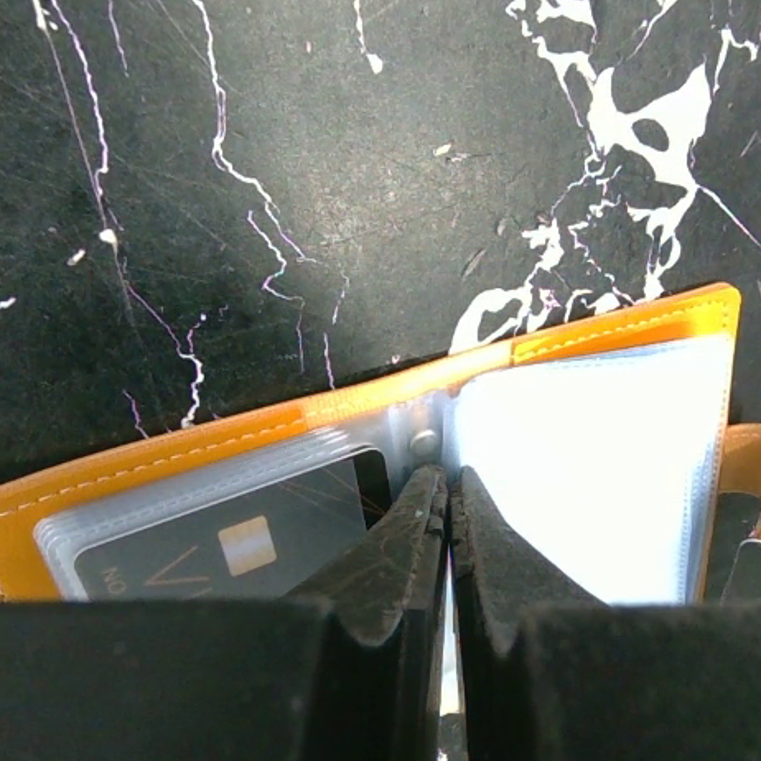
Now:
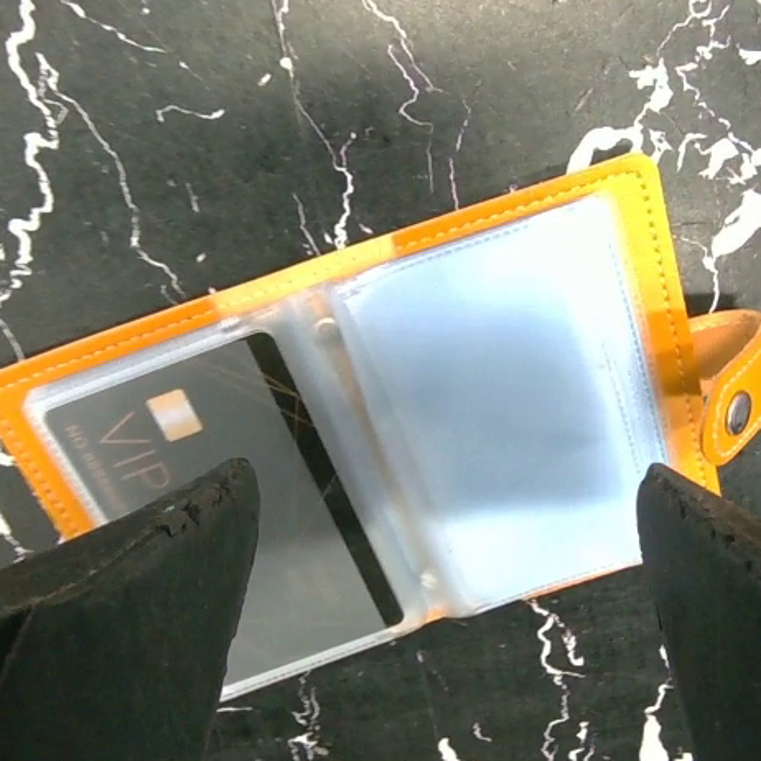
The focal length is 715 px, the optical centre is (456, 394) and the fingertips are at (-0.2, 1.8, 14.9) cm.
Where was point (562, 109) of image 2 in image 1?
[451, 273]
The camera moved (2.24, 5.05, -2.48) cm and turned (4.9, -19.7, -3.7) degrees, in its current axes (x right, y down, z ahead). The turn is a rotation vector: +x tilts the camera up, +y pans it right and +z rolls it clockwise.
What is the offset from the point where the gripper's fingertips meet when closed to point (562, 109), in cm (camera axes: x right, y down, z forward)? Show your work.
Match in image 1: (451, 273)
Lens distortion: small
Corrected for the turn = (451, 273) rotated by (-4.9, 19.7, 3.7) degrees = (711, 338)
Parallax in y = 338 - 109 = 229 px
Pixels from centre = 338 - 394 = -56 px
Depth = (focal length * move down - pixels from centre * move ahead) / parallax = (715 * 5.05 - (-56) * (-2.48)) / 229 = (3610.75 - 138.88) / 229 = 3471.87 / 229 = 15.2 cm
Right of the camera = (x - centre x) * depth / focal length = (562 - 456) * 15.2 / 715 = 2.3 cm
Down from the camera = (y - centre y) * depth / focal length = (109 - 394) * 15.2 / 715 = -6.1 cm
From the fingertips = (right, down, depth) - fingertips = (2.3, -6.1, 15.2) - (-0.2, 1.8, 14.9) = (2.5, -7.9, 0.3) cm
If I closed now, would that point be between the fingertips? no
